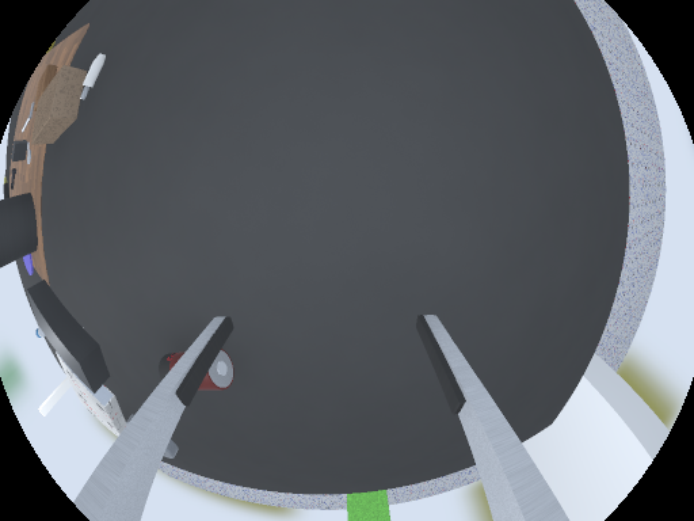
The battery near (x=216, y=375) sits 103 millimeters from the camera.
The z-distance from the camera to pixel (x=445, y=255) is 105 millimeters.
Pixel (x=293, y=221) appears at a camera distance of 98 millimeters.
Along the camera's viewing axis, pixel (x=373, y=244) is 102 millimeters out.
